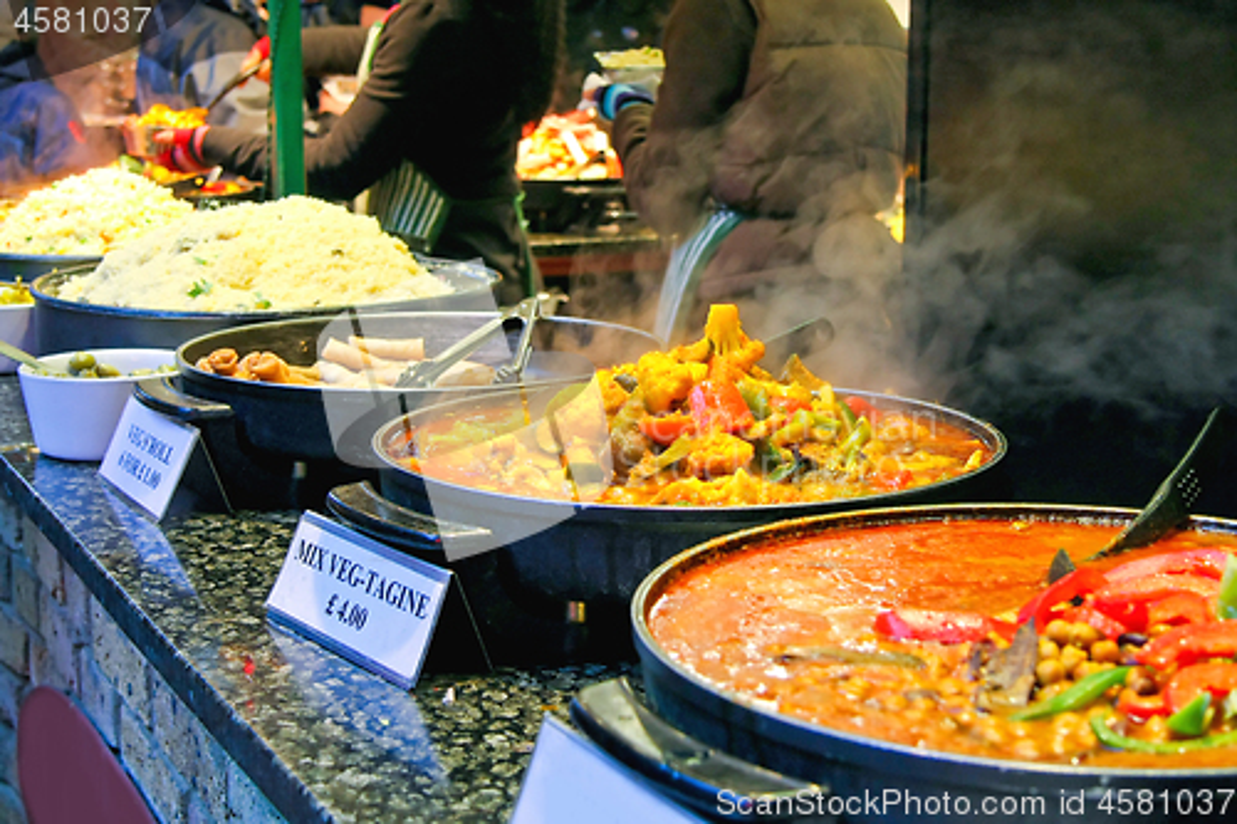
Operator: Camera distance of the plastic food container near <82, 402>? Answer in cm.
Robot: approx. 173.3 cm
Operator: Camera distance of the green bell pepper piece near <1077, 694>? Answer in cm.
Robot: approx. 87.4 cm
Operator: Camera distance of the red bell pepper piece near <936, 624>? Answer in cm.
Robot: approx. 96.2 cm
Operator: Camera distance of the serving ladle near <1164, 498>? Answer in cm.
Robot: approx. 107.9 cm
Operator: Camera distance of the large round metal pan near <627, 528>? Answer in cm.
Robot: approx. 111.5 cm
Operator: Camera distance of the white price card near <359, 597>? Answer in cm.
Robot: approx. 122.0 cm
